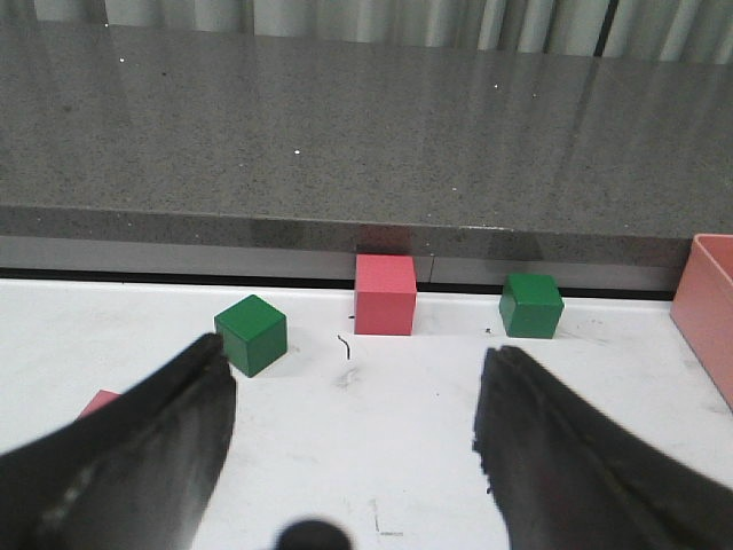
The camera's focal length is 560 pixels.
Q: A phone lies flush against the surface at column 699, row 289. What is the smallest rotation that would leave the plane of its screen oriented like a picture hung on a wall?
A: approx. 4 degrees
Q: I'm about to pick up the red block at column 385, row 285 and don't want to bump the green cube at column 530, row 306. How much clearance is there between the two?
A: approx. 98mm
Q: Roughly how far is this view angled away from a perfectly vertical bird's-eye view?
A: approx. 51 degrees
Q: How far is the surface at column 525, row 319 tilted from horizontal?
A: approx. 89 degrees
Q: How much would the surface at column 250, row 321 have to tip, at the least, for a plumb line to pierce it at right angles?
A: approx. 1 degree
